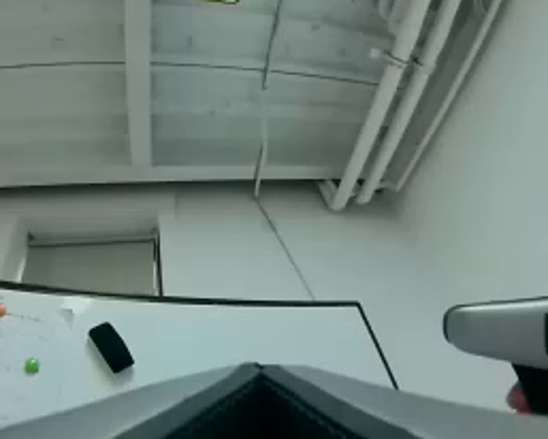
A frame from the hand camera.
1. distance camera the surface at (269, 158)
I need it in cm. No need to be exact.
Looks like 193cm.
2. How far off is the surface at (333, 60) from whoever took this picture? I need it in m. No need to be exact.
Roughly 1.68m from the viewpoint.
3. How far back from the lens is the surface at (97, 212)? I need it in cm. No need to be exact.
Around 157cm.
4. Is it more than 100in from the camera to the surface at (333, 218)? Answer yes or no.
no
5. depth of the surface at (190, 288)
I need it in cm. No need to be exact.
That's 141cm.
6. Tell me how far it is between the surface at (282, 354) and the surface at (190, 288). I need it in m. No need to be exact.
Around 0.69m, point to point.
